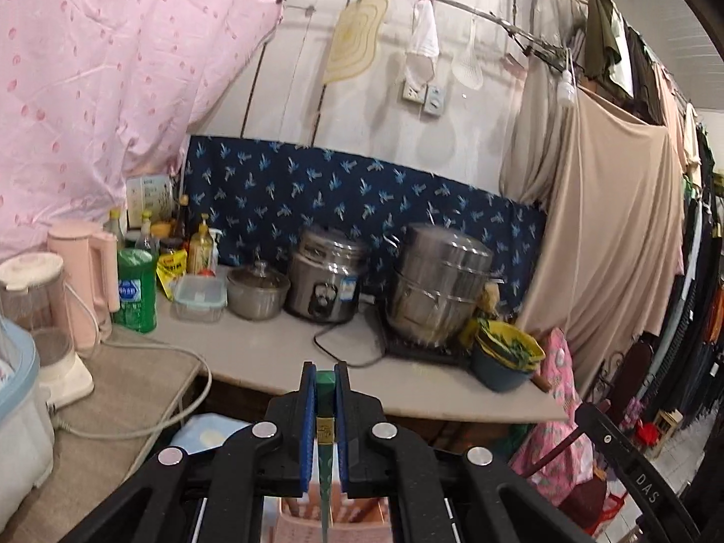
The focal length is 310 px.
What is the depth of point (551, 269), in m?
0.96
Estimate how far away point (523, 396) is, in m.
0.76
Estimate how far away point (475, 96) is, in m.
0.99
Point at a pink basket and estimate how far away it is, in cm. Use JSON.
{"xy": [367, 539], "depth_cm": 27.9}
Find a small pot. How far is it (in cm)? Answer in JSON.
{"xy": [255, 289], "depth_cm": 82.4}
